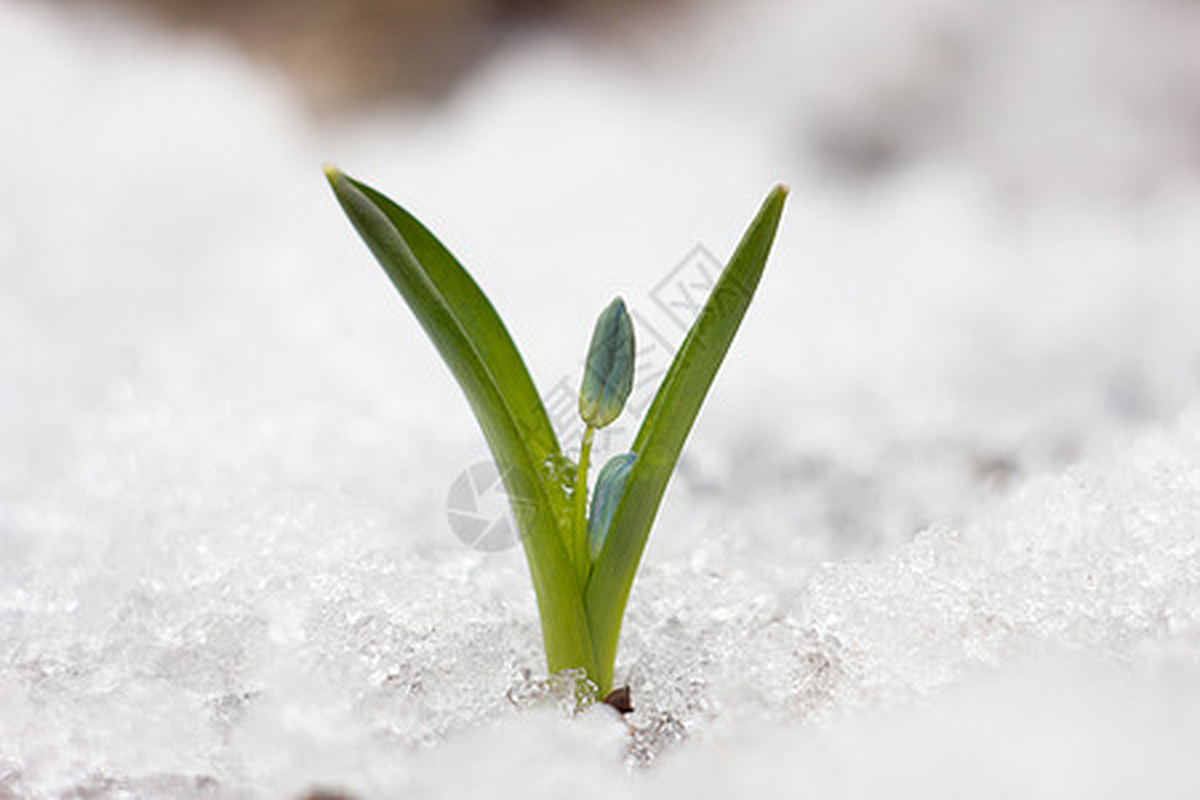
What does the green leaf at 486,398 measure across?
0.8 cm.

What gripper opening do I need for the snowdrop bud at 609,366?
0.5 cm.

